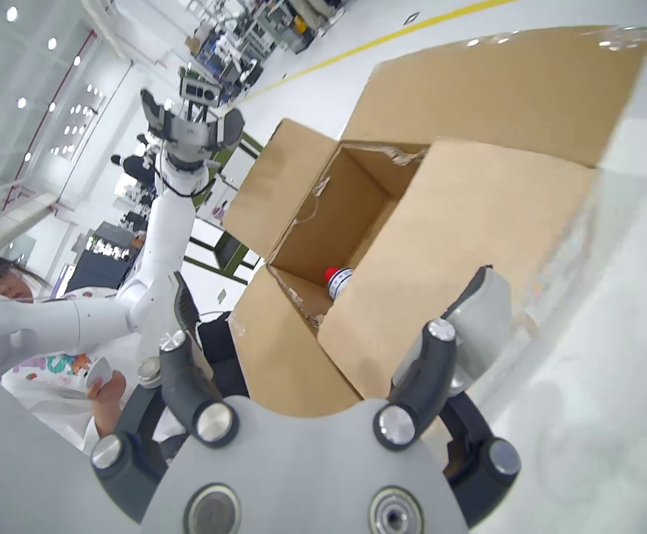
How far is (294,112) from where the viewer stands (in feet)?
9.30

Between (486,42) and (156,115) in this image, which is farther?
(156,115)

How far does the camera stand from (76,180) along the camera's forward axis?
4.65 m

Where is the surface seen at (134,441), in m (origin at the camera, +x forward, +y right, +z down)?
(0.064, -0.050, 0.052)

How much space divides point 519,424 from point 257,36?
595.6 centimetres

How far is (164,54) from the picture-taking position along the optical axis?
182.86 inches

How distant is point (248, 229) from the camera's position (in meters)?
0.41

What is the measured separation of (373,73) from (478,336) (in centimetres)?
40.5

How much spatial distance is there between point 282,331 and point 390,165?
270 mm

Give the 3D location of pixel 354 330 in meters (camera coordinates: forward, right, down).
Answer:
(0.224, 0.039, 0.068)

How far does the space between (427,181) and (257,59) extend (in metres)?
5.82

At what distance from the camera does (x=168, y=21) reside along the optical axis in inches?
158.56

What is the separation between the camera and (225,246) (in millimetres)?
1365

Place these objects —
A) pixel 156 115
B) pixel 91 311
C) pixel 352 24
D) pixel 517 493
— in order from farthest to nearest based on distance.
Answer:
pixel 352 24 > pixel 91 311 > pixel 156 115 > pixel 517 493

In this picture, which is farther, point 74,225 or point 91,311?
point 74,225

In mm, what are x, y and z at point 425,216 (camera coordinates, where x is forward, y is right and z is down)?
(214, 102, -38)

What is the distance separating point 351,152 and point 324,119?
2.19 metres

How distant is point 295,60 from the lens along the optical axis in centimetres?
365.0

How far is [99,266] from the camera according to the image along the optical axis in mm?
3536

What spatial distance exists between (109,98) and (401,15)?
581.8cm

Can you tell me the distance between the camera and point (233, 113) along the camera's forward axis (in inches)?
14.07

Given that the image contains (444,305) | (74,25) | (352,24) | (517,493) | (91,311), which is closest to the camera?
(444,305)

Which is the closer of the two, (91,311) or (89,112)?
(91,311)
